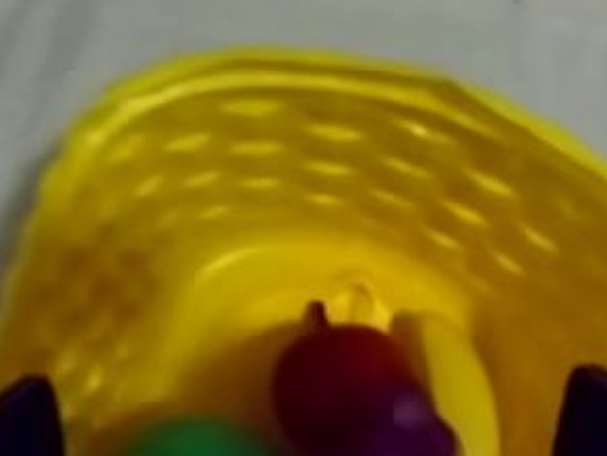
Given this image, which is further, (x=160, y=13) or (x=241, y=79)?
(x=160, y=13)

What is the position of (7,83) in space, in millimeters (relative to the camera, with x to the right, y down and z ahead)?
(-142, -68, 361)

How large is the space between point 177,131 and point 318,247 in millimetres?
79

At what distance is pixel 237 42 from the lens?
371mm

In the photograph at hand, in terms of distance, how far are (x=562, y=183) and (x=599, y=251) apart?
2.6cm

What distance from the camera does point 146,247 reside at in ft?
0.921

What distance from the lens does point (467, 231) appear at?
283 mm

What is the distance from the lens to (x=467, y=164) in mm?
265

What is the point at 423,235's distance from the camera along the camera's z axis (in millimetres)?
293

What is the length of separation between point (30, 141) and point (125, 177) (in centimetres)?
11.9

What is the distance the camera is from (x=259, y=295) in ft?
1.011

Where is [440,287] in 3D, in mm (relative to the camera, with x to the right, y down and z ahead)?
(52, 23, 305)

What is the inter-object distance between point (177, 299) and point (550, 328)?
138 mm

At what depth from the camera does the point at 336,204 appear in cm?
29.2

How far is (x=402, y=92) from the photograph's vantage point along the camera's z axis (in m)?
0.253

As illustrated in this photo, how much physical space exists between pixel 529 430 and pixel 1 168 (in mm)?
251

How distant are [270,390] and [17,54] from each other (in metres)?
0.207

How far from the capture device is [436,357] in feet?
0.959

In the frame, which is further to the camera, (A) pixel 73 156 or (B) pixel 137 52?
(B) pixel 137 52

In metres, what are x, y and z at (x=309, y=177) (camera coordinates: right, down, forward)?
(0.002, -0.018, 0.282)

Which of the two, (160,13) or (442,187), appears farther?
(160,13)
